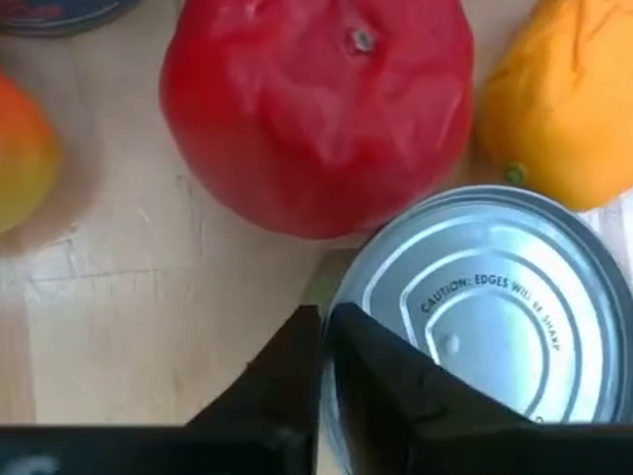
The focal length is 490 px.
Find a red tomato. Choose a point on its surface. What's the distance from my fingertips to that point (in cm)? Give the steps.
Where the fingertips would meet: pixel (330, 326), depth ≈ 11.0 cm
Red tomato: pixel (317, 79), depth ≈ 8.3 cm
Ahead = object depth - fingertip depth = 8.3 - 11.0 = -2.7 cm
Right of the fingertips ≈ -0.5 cm
Down from the fingertips ≈ -4.7 cm
Distance = sqrt(ahead^2 + right^2 + down^2) = sqrt((-2.7)^2 + (-0.5)^2 + (-4.7)^2) = 5.4 cm
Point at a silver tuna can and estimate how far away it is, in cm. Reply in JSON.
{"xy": [485, 275], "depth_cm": 12.0}
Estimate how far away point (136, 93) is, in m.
0.128
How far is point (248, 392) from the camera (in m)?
0.066
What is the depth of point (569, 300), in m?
0.123
